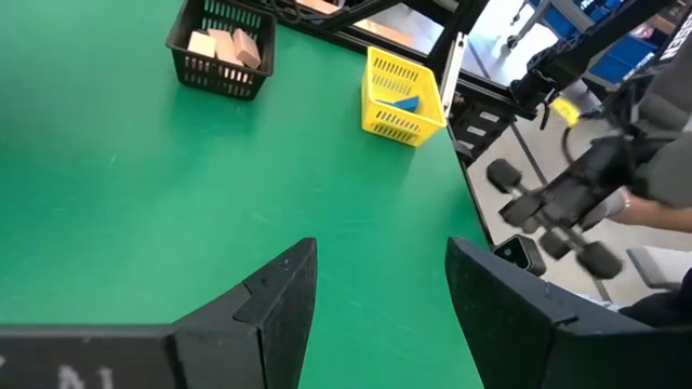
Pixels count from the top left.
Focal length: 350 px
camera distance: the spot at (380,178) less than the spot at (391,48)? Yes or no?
yes

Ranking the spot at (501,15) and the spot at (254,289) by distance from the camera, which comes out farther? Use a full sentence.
As for the spot at (501,15) and the spot at (254,289), the farther away is the spot at (501,15).

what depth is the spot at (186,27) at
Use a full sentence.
Measured from the camera, the spot at (186,27) is 40.9 centimetres away.

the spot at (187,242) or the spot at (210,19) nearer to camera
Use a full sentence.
In the depth comparison of the spot at (187,242) and the spot at (210,19), the closer one is the spot at (187,242).

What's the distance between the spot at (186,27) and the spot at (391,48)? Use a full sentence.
Going straight from the spot at (186,27) to the spot at (391,48) covers 40.5 centimetres.

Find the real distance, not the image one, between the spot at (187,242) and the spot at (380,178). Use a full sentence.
The straight-line distance between the spot at (187,242) and the spot at (380,178) is 23.5 centimetres.

